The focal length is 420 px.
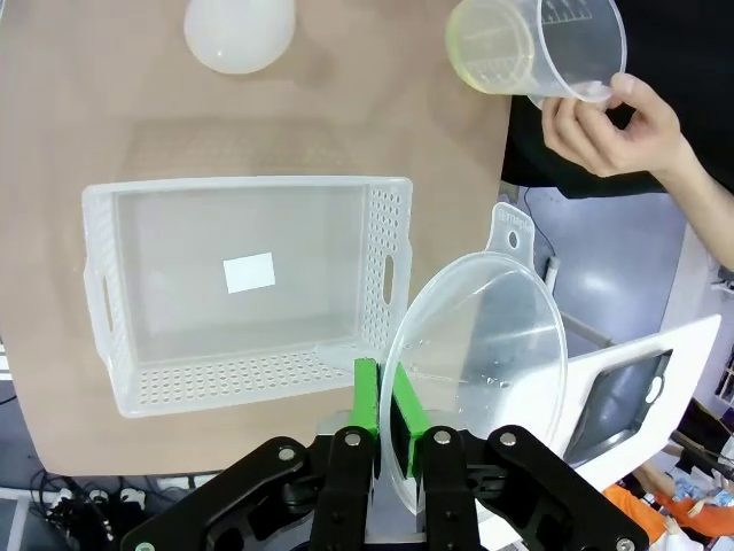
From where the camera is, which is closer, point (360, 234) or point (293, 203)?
point (293, 203)

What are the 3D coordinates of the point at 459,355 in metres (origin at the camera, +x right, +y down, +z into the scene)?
(0.038, 0.030, 0.172)

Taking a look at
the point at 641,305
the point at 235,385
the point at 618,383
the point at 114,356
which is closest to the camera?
the point at 114,356

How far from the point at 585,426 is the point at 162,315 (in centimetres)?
86.0

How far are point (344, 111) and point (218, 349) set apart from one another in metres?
0.283

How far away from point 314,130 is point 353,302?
0.197 metres

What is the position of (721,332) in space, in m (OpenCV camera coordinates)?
(3.147, 0.440, 2.755)

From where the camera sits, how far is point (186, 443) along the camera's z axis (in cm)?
44.5

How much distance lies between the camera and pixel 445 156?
0.466 m

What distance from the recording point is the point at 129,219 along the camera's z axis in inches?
13.71

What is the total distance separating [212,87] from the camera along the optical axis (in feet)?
1.122

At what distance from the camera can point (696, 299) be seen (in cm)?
236.8

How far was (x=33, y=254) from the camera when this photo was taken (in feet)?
1.024

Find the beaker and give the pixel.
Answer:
(536, 47)

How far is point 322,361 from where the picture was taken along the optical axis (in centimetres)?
45.4

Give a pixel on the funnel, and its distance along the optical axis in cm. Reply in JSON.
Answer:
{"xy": [487, 346], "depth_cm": 17.1}

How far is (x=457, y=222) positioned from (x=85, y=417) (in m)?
0.503

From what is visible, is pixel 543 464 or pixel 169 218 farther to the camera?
pixel 169 218

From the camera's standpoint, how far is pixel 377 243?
444mm
